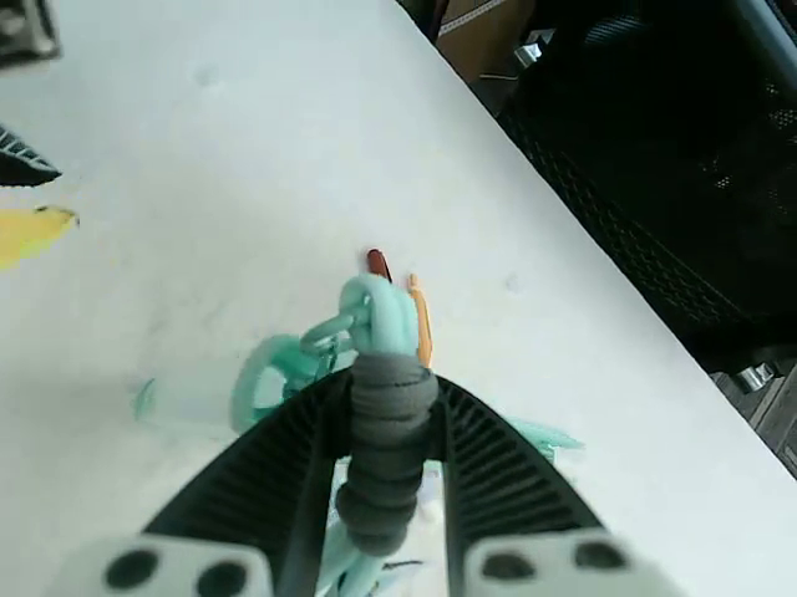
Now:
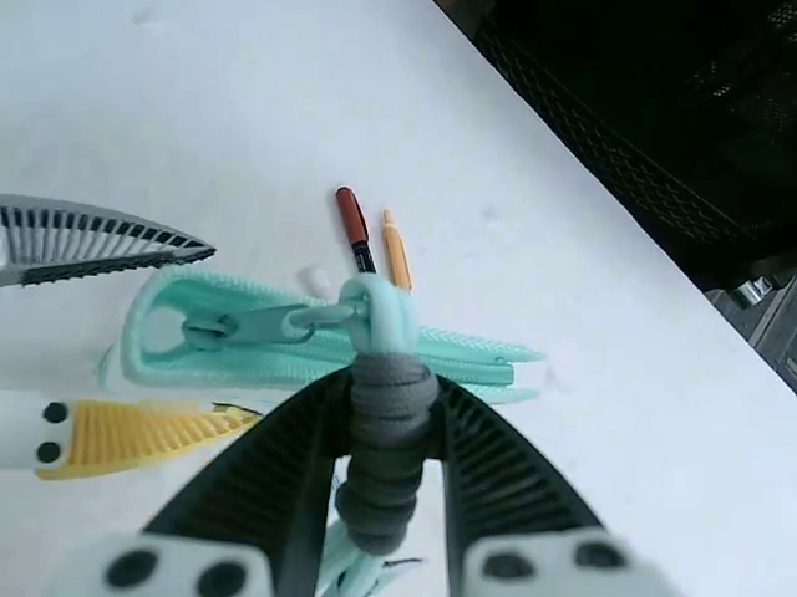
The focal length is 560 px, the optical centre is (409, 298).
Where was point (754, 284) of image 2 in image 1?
[756, 370]
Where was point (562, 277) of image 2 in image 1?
[575, 350]
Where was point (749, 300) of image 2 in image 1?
[750, 385]
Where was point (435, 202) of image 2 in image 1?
[458, 269]
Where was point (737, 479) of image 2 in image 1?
[739, 564]
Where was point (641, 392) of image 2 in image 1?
[648, 469]
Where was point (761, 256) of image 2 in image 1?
[765, 344]
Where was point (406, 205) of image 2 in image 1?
[431, 270]
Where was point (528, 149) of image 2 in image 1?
[548, 226]
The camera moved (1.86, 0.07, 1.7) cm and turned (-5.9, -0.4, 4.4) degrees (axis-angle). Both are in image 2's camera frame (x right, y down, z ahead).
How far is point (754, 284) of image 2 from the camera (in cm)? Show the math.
In image 1: (756, 370)
Lens distortion: small
With the camera's turn undone = (756, 370) rotated by (5.9, 0.4, -4.4) degrees = (762, 285)
Parallax in x = 762 − 754 = 8 px, too small to triangulate
Estimated depth ≈ 68.5 cm
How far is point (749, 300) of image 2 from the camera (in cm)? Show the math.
In image 1: (750, 385)
Lens distortion: small
With the camera's turn undone = (750, 385) rotated by (5.9, 0.4, -4.4) degrees = (756, 301)
Parallax in x = 756 − 749 = 7 px, too small to triangulate
Estimated depth ≈ 69.2 cm
